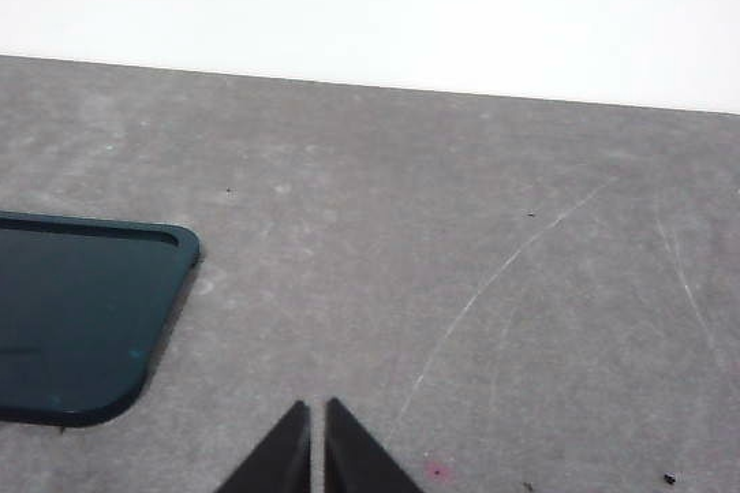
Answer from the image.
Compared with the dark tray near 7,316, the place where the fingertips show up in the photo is lower.
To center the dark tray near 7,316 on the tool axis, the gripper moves 15.7 cm to the left and 6.3 cm down.
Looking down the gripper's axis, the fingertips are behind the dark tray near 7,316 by 18.3 cm.
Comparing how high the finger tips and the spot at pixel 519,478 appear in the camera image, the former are higher.
